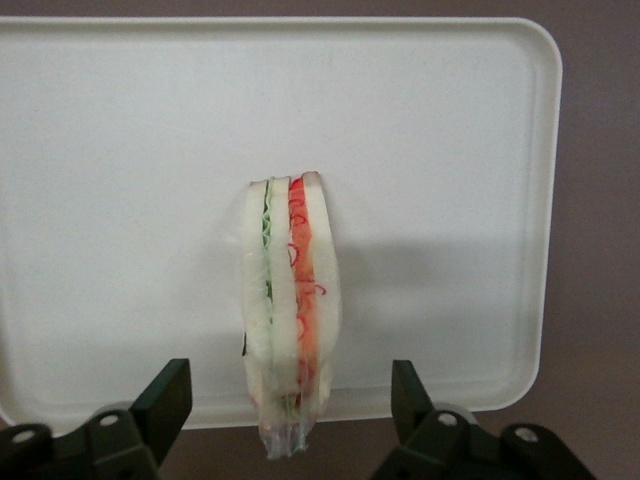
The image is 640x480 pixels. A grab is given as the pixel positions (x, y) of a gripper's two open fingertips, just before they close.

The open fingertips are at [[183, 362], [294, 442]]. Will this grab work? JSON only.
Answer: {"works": false, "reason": "slips"}

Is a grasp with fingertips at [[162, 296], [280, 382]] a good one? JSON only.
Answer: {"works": false, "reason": "finger_hits_object"}

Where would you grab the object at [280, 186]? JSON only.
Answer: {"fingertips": [[228, 314], [356, 306]]}

